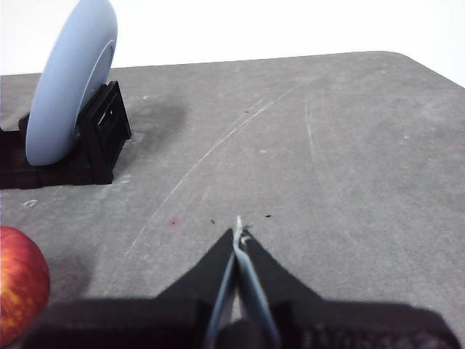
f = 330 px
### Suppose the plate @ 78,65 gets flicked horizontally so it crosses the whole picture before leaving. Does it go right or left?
right

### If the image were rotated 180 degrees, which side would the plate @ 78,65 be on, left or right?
right

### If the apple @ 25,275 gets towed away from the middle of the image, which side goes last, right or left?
right

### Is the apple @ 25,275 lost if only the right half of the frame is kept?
yes

